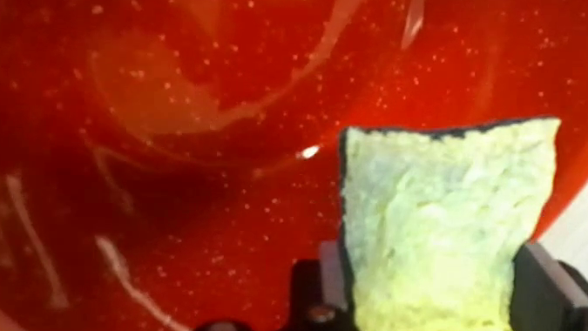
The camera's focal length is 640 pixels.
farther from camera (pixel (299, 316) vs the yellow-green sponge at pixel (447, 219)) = yellow-green sponge at pixel (447, 219)
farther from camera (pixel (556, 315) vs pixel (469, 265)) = pixel (469, 265)
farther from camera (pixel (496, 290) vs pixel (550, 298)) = pixel (496, 290)
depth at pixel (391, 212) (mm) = 153
